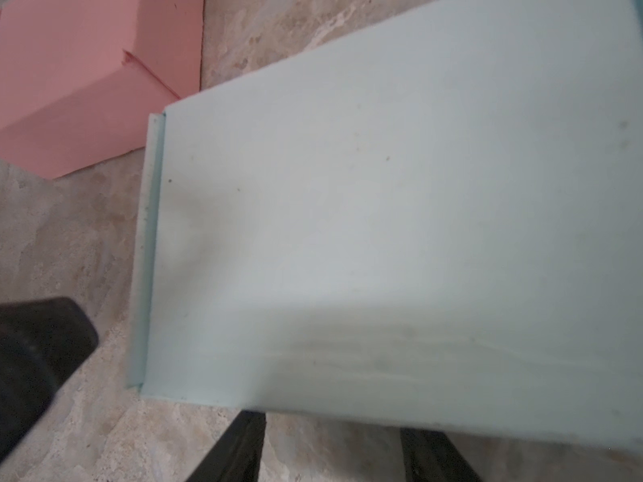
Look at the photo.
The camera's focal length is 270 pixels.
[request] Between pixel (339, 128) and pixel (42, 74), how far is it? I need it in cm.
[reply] 18.5 cm
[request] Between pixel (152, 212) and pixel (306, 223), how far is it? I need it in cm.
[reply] 6.6 cm
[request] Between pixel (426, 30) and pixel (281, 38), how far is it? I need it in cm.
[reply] 9.8 cm
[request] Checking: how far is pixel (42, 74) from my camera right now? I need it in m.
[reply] 0.162 m
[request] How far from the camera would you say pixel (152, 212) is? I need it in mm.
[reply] 109 mm
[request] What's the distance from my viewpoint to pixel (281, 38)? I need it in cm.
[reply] 15.7 cm
